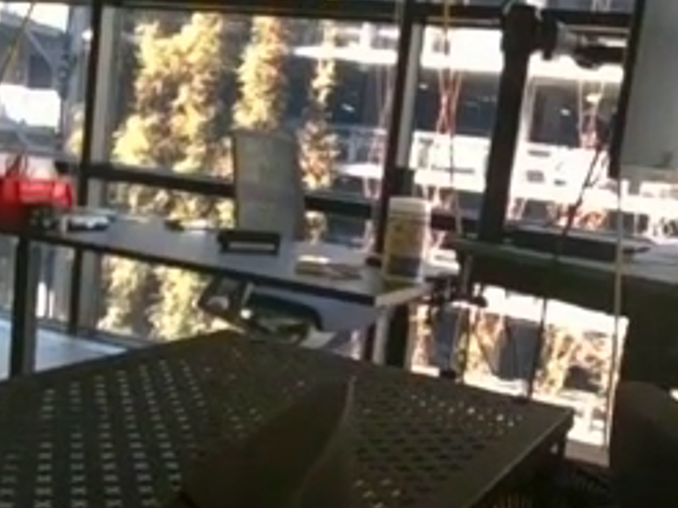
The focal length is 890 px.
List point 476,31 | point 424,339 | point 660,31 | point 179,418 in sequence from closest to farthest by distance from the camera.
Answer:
point 179,418 < point 660,31 < point 424,339 < point 476,31

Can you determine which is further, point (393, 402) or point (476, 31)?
point (476, 31)

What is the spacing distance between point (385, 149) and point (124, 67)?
50.80 inches

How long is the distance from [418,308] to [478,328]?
8.01 inches

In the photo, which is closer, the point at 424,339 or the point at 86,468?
the point at 86,468

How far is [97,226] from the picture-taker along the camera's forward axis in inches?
103.80

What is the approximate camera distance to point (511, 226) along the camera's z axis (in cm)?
148.6

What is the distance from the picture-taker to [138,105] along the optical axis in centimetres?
393.5

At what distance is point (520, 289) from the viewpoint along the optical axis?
1352mm

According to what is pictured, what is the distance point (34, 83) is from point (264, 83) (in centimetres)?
118.1

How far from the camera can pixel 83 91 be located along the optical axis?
4.024 meters

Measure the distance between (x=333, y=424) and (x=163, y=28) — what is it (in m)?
3.961

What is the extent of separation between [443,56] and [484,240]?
1990mm

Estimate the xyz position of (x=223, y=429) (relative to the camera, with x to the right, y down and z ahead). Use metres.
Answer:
(-0.049, 0.075, 0.382)

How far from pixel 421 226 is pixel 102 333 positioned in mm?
2027

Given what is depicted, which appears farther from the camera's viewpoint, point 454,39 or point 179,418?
point 454,39

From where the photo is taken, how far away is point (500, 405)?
0.472 meters

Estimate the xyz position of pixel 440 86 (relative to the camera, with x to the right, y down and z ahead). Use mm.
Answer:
(387, -630, 3343)

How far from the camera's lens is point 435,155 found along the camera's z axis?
3.366 metres

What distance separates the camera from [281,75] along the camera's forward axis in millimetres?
3627

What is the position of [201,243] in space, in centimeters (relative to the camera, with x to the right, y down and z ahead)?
(-39.0, -3.1, 259.8)

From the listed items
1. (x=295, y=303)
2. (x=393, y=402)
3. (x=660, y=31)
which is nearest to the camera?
(x=393, y=402)

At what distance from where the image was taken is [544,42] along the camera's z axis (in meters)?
1.435
